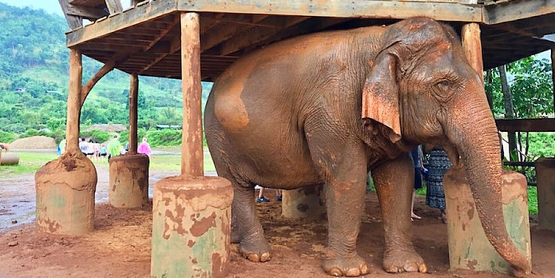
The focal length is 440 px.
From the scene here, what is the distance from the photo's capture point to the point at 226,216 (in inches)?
161

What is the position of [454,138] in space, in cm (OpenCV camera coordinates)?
(157, 0, 390)

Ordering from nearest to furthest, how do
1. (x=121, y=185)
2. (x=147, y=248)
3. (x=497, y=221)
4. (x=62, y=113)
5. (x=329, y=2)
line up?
(x=497, y=221)
(x=329, y=2)
(x=147, y=248)
(x=121, y=185)
(x=62, y=113)

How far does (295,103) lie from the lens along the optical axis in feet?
15.7

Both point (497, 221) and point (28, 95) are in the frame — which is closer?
point (497, 221)

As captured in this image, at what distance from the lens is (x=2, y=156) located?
59.5ft

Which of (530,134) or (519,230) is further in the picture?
(530,134)

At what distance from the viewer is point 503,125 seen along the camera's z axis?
770 centimetres

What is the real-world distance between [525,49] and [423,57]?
3.57 metres

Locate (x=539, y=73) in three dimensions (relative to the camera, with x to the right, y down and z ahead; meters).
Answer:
(7.54, -1.87, 12.67)

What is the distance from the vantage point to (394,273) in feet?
14.7

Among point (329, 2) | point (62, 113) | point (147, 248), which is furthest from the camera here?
point (62, 113)

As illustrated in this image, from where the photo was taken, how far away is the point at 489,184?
3.71 m

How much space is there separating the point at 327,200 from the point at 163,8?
2583 mm

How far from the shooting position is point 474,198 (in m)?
3.80

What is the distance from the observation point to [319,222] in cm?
725

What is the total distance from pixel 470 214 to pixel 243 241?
248 centimetres

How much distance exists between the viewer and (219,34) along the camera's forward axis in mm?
5874

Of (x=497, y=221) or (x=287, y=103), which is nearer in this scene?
(x=497, y=221)

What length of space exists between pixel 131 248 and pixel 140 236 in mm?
647

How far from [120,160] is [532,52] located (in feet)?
23.5

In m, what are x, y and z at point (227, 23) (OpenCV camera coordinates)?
(-0.63, -1.47, 5.62)

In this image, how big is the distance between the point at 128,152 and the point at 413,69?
6.18m
